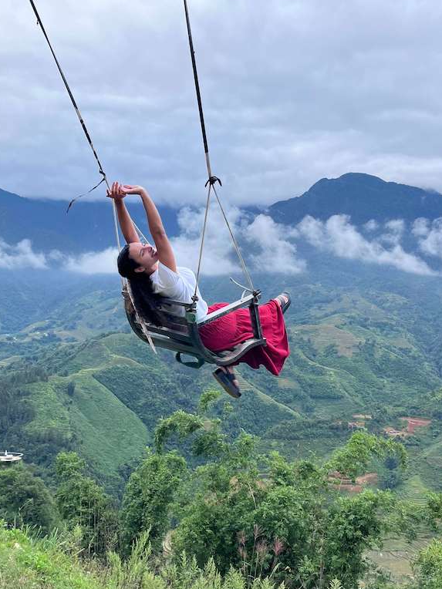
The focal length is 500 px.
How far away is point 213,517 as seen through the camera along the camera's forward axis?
569 inches

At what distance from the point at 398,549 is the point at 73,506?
109 feet

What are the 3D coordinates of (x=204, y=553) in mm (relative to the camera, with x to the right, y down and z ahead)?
(-460, 7233, 13833)

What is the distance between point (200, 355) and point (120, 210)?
1.43 meters

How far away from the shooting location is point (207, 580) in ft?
23.0

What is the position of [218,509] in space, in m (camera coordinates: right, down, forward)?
(-0.08, 6.32, 14.62)

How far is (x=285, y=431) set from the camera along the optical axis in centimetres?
7473

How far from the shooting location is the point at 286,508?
13021 millimetres

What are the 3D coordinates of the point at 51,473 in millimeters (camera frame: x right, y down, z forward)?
(-18654, 19717, 54012)

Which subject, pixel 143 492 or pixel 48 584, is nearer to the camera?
pixel 48 584

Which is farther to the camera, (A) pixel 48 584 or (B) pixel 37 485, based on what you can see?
(B) pixel 37 485

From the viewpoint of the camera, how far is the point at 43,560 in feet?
13.9

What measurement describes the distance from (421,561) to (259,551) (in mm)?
4220

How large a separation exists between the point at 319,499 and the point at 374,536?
181 centimetres

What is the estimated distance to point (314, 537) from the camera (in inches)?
534

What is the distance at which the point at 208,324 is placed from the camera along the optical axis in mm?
4404

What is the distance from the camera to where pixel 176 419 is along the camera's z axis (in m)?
15.2

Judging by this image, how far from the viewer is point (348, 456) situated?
14.0 m

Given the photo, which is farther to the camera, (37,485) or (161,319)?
(37,485)

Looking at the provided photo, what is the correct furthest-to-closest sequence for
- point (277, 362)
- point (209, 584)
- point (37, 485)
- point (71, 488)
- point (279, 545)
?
point (37, 485), point (71, 488), point (279, 545), point (209, 584), point (277, 362)

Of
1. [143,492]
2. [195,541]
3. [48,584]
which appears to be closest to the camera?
[48,584]

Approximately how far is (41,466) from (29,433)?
31.5ft

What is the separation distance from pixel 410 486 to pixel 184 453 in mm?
29538
